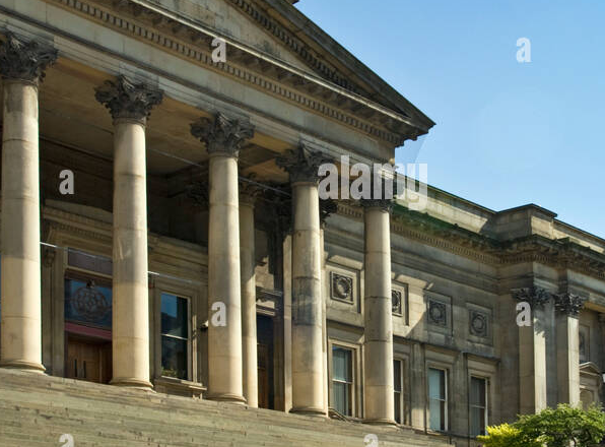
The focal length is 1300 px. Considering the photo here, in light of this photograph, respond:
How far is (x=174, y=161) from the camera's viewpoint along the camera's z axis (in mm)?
40597

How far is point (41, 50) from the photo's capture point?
30.5 meters

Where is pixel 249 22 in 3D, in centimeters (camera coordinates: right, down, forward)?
(-147, -556, 3626)

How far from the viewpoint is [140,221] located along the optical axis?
31.9 metres

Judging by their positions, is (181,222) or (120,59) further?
(181,222)

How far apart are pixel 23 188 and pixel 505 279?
28.8 m

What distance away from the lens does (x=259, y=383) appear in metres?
42.8

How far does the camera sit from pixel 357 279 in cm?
4745

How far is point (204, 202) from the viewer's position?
135 ft

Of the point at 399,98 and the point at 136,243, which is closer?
the point at 136,243

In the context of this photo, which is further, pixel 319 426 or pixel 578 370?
pixel 578 370

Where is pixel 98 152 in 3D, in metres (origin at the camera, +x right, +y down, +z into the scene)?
(-6.10, -2.12, 39.49)

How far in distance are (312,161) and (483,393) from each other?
1901cm

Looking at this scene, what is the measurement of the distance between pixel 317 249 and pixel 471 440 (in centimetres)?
1644

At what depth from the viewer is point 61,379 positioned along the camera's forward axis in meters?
29.2

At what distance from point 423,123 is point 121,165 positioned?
12022 millimetres

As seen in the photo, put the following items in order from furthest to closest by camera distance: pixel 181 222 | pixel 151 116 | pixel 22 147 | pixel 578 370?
1. pixel 578 370
2. pixel 181 222
3. pixel 151 116
4. pixel 22 147

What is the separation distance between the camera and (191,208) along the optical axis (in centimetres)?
4182

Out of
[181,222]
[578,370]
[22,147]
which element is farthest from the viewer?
[578,370]

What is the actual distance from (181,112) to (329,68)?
5.37m

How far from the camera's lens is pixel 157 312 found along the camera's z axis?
40.1m

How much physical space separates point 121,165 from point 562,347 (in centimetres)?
2755

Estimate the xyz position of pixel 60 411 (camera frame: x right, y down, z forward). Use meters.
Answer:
(-4.79, 3.73, 26.06)
